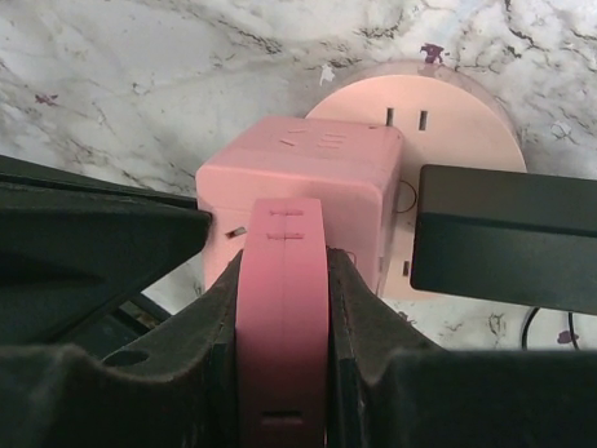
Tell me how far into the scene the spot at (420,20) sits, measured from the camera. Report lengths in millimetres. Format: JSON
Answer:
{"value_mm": 199}
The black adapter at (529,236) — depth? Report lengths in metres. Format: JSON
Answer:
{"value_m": 0.152}
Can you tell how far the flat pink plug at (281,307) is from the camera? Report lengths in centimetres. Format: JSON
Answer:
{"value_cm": 9.7}
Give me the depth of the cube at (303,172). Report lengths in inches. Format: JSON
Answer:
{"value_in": 5.9}
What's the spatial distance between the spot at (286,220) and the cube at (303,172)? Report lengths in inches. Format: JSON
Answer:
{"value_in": 1.3}
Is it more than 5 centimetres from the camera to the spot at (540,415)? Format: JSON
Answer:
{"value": false}
